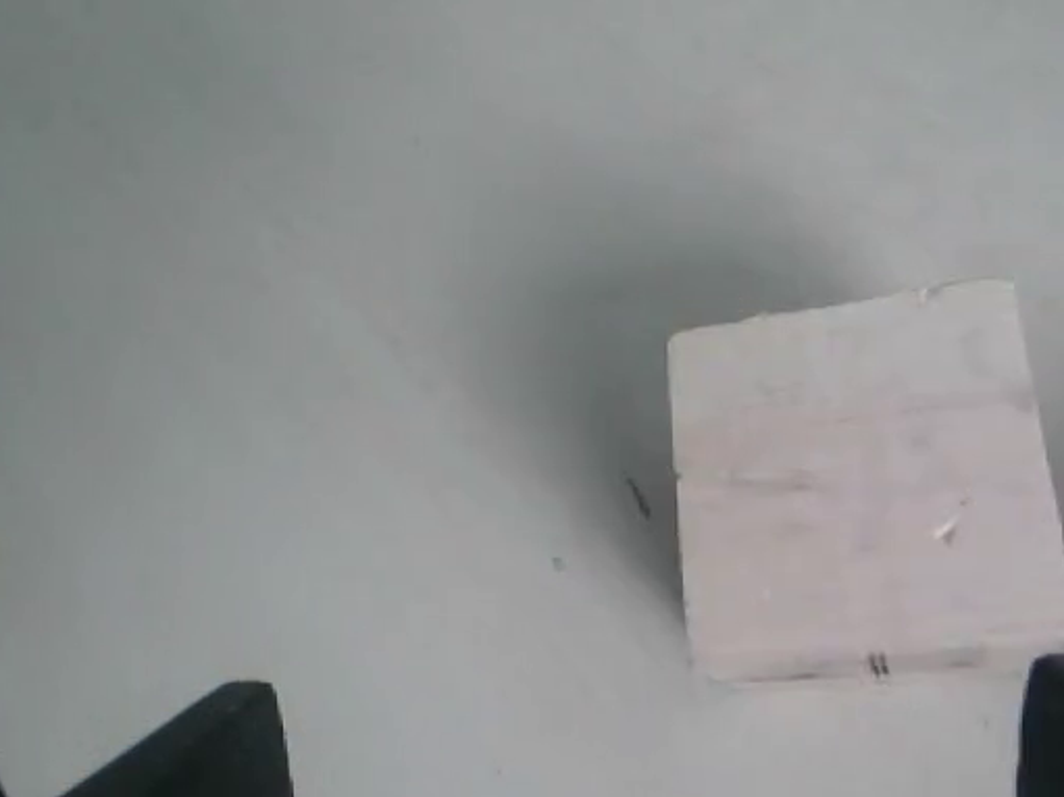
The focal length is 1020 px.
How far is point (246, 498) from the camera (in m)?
0.350
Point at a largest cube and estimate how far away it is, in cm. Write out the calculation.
Position in the image: (873, 521)
Edges: (831, 309), (891, 674)
Apparent span = √((891 - 831)² + (674 - 309)²) = 370 px
Actual span ≈ 8.4 cm
Distance = focal length · actual span / apparent span = 1020 · 8.4 / 370 = 23.2 cm
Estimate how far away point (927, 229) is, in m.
0.323
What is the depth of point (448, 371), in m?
0.347
